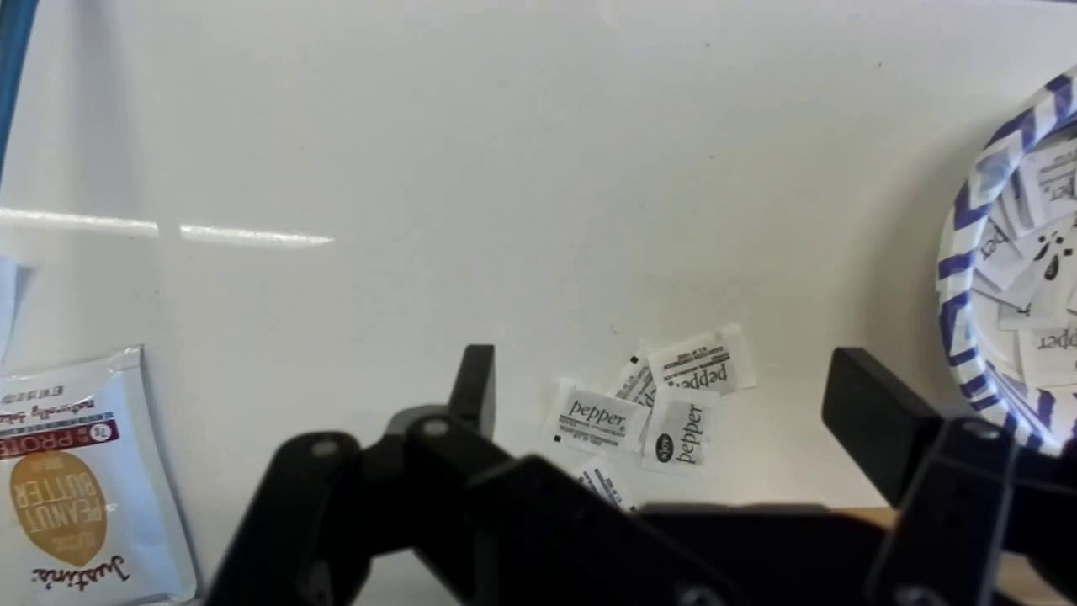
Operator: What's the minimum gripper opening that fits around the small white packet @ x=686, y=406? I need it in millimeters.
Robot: 26 mm
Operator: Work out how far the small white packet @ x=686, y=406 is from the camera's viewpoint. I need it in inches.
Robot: 10 in
